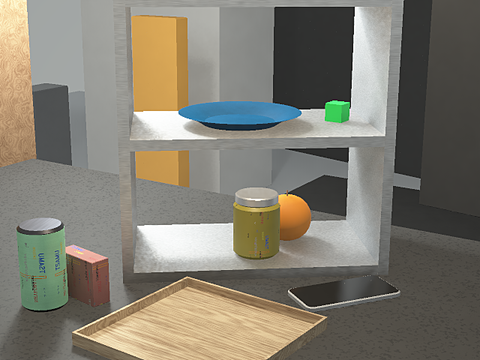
[request] How far off is the tray located at [200, 326] from whoever took this picture? I need it in feet. Format: JSON
[reply] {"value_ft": 3.6}
[request] What's the distance from my viewpoint to the can located at [42, 264]? I need it in feet. Format: JSON
[reply] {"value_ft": 3.7}
[request] What's the z-distance of the plate located at [239, 115] from the camera? I need it in feet. Format: JSON
[reply] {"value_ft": 4.5}
